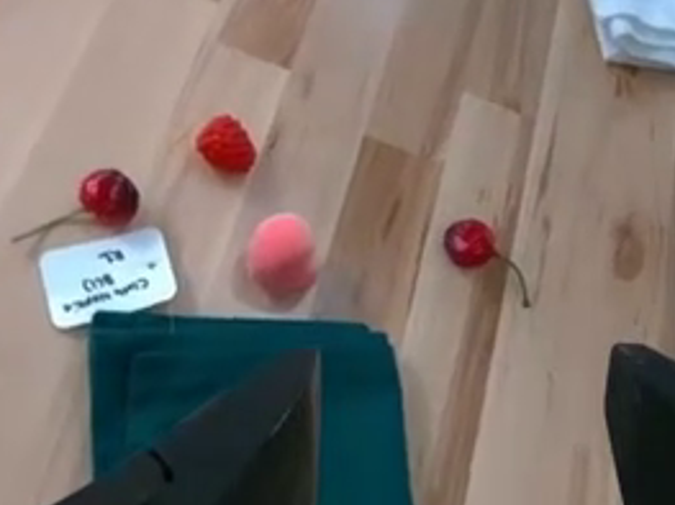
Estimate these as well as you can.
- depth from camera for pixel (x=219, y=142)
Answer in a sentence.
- The depth at pixel (x=219, y=142) is 37.1 cm.
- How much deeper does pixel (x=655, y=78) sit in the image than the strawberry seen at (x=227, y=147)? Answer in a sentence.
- The range offset of pixel (x=655, y=78) beyond the strawberry seen at (x=227, y=147) is 11.1 cm.
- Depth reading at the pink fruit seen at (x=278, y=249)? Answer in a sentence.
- Seen from the camera, the pink fruit seen at (x=278, y=249) lies at a depth of 35.1 cm.
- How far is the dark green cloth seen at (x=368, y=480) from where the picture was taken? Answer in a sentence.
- The camera is separated from the dark green cloth seen at (x=368, y=480) by 34.2 cm.
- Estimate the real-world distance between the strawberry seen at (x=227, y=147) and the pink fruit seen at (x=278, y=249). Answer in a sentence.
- The estimated distance from the pink fruit seen at (x=278, y=249) to the strawberry seen at (x=227, y=147) is 5.6 cm.
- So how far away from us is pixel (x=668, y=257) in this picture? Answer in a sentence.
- Along the camera's viewing axis, pixel (x=668, y=257) is 43.8 cm out.
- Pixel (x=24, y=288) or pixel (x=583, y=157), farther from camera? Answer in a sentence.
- Comparing pixel (x=583, y=157) and pixel (x=24, y=288), the more distant object is pixel (x=583, y=157).
